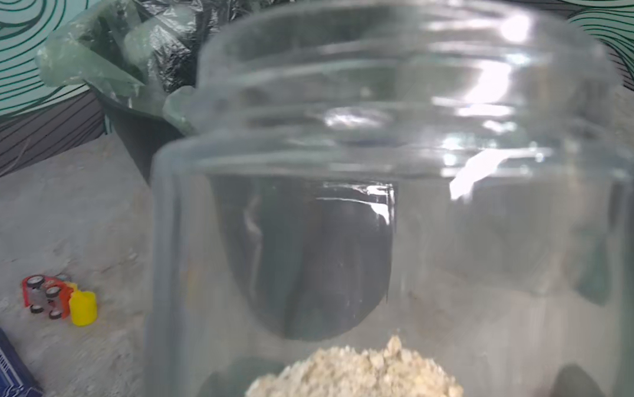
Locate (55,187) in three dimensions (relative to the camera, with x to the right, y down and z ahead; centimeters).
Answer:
(-30.4, -1.6, 54.0)

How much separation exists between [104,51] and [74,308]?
0.816ft

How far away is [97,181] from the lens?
54.0 cm

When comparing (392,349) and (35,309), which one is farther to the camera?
(35,309)

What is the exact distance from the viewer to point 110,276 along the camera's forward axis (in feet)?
1.484

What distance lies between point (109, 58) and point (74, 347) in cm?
26.5

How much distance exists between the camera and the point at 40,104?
56.9 centimetres

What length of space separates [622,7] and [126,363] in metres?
0.840

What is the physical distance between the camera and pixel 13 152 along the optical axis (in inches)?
22.96

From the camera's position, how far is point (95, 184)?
536 mm

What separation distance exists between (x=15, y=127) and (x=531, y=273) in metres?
0.663

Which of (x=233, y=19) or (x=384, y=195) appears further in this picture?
(x=233, y=19)

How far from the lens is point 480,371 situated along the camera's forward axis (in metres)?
0.046

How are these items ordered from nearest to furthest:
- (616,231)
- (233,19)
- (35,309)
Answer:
(616,231) → (233,19) → (35,309)

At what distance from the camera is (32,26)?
51.7 cm

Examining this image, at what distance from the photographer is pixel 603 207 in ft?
0.150

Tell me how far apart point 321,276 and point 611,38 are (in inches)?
32.71

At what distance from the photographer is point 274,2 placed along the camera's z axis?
32.8 centimetres

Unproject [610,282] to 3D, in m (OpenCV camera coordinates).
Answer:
(0.038, 0.010, 0.047)

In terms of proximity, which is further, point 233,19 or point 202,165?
point 233,19

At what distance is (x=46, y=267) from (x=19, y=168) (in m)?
0.194

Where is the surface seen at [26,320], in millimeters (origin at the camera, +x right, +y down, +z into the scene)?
(-262, 102, 434)

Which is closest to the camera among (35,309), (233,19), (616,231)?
(616,231)
